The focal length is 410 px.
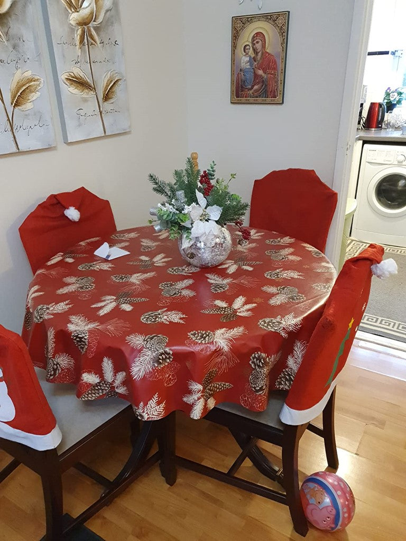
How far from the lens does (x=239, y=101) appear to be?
2.66m

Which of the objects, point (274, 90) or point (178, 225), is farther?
point (274, 90)

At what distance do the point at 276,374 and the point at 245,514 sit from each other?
628 millimetres

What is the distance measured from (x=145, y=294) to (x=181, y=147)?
1826 millimetres

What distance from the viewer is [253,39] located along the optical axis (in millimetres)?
2453

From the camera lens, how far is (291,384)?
1.30 m

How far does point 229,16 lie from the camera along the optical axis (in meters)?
2.51

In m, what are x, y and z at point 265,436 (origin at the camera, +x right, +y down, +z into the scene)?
(0.20, 0.53, 1.31)

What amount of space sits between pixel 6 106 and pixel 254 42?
151 cm

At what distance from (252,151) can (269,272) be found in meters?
1.45

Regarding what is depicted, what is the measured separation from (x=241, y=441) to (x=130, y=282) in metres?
0.80

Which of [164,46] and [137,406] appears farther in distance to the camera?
[164,46]

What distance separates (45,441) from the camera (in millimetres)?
1092

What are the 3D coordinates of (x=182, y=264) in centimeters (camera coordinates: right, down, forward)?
(-8, -2, 165)

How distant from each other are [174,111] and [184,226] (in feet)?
5.31

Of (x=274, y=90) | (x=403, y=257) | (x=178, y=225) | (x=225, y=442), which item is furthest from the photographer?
(x=403, y=257)

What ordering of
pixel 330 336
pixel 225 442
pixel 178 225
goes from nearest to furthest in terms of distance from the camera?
pixel 330 336
pixel 178 225
pixel 225 442

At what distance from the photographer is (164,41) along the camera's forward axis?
258 centimetres

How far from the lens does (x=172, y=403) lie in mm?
1207

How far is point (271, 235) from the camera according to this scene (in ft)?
6.41

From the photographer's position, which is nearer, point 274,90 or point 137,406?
point 137,406

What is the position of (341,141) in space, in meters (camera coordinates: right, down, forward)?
(0.81, -0.75, 2.39)

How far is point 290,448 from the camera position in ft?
4.21
